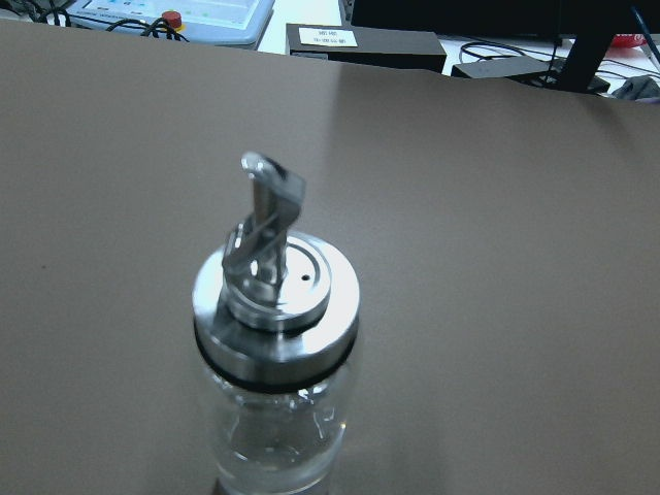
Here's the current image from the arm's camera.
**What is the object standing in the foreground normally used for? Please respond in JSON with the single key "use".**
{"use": "storing and pouring liquids such as oil or vinegar"}

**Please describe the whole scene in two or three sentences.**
A clear glass bottle with a silver metal cap and an angled pouring spout stands on a plain brownish surface. Behind it, along the top of the picture, are a pale blue device with a red button, a black box bearing a white label, a dark stand and several black cables.

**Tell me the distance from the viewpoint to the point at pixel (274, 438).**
16.0 centimeters

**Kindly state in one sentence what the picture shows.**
The picture shows a clear glass bottle with a metal pouring spout on a brownish surface, with electronic equipment and cables in the background.

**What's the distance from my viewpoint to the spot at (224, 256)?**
13.1 centimeters

